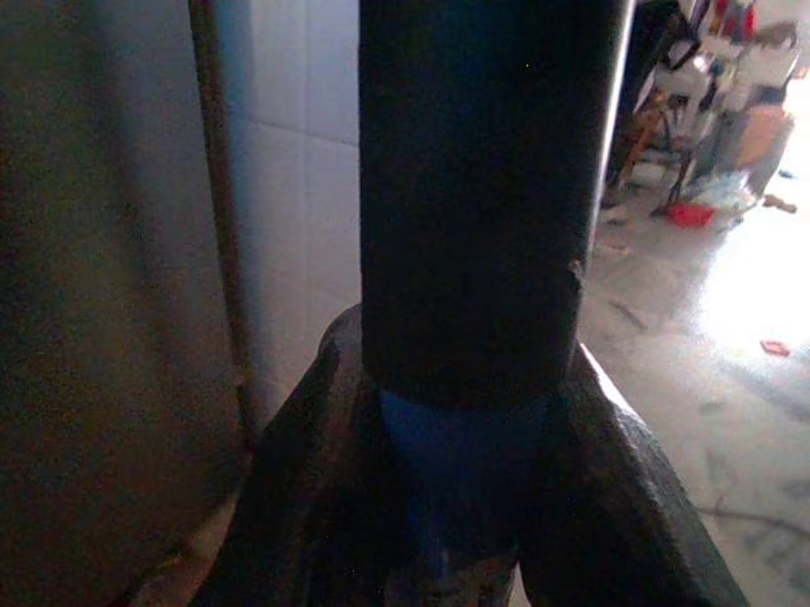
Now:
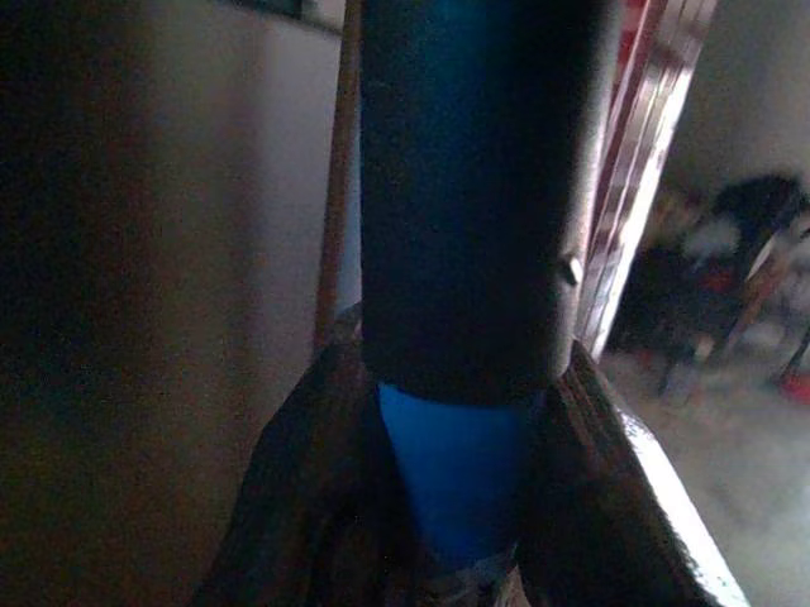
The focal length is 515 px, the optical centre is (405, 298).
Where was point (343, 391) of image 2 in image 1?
on the gripper
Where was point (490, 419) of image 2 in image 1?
on the gripper
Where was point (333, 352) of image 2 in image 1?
on the gripper
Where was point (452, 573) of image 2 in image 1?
on the gripper
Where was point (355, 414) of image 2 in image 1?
on the gripper
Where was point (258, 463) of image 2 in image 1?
on the gripper
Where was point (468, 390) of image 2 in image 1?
on the gripper
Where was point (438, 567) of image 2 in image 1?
on the gripper
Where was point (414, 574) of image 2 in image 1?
on the gripper
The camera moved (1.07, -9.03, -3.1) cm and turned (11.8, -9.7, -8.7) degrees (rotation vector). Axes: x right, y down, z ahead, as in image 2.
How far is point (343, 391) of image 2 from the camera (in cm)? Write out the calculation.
Match in image 1: it moves with the camera, so can't triangulate
Estimated depth ~ 6.4 cm
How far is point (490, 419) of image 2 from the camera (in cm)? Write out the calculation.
Match in image 1: it moves with the camera, so can't triangulate
Estimated depth ~ 6.1 cm
